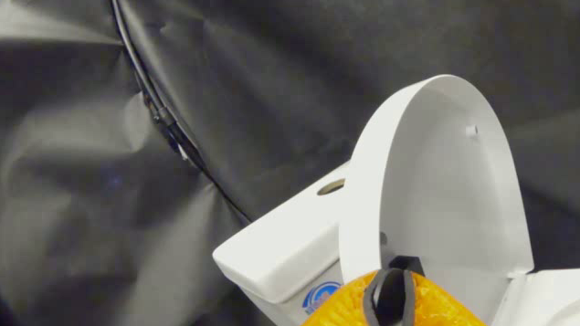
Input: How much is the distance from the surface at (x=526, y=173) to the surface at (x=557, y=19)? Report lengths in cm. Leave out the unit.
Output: 26.4
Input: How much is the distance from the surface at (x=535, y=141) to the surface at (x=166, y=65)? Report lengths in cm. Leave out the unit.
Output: 66.6
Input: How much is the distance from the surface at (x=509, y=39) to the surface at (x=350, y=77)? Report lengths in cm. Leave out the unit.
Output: 22.1
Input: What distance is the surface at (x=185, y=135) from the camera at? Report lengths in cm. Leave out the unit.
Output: 59.8
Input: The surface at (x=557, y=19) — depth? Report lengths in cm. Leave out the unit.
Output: 20.6
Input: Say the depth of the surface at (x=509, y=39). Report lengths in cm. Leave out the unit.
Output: 25.5
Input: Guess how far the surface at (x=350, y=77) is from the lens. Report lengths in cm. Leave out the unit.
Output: 39.6
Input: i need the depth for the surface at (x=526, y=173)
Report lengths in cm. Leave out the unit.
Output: 33.5
